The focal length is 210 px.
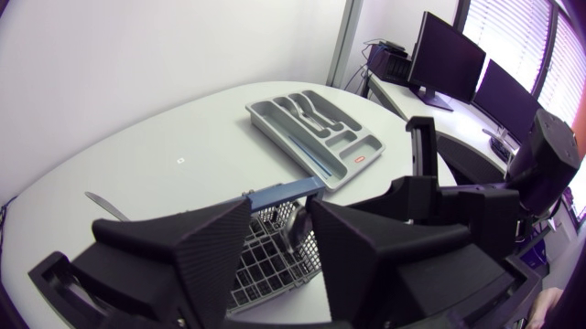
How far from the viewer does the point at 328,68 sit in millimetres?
1272

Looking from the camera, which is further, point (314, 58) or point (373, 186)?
point (314, 58)

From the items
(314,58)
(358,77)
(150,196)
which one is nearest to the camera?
(150,196)

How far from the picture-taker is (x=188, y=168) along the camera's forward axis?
46.7 cm

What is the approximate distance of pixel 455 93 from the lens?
39.87 inches

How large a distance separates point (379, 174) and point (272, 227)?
401 mm

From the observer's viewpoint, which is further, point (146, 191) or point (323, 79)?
point (323, 79)

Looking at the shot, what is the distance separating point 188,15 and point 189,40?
93 millimetres

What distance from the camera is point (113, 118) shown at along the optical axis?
505 mm

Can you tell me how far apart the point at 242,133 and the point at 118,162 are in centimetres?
37.7

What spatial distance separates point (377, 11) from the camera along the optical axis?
4.150ft

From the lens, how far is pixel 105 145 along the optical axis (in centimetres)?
46.8

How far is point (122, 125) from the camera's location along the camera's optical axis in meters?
0.54

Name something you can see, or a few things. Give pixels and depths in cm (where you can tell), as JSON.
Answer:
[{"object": "basket", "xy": [266, 266], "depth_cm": 22.3}, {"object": "grey drawer organizer", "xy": [357, 159], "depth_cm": 56.8}, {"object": "blue handle", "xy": [285, 193], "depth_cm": 19.3}, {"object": "metal utensil", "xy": [108, 206]}]

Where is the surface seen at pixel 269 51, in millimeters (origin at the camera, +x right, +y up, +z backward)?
(-66, 439, -861)

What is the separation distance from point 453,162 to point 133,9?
2.69 metres

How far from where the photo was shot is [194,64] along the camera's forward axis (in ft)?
2.12

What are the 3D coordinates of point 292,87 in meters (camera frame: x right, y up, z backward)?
(0.036, 0.271, -0.882)
